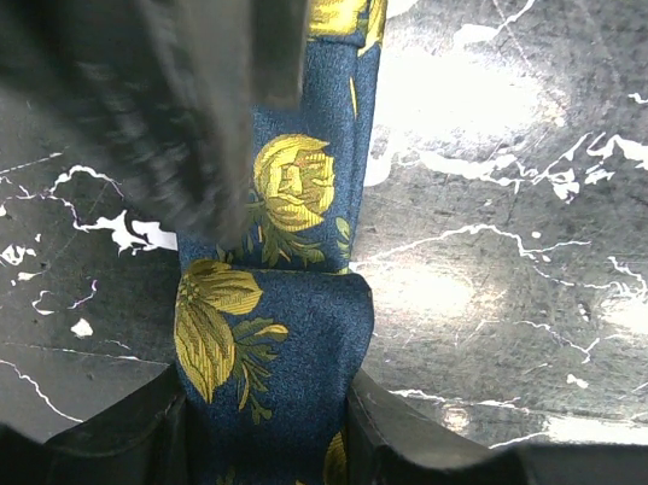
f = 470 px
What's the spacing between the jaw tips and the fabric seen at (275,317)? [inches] 2
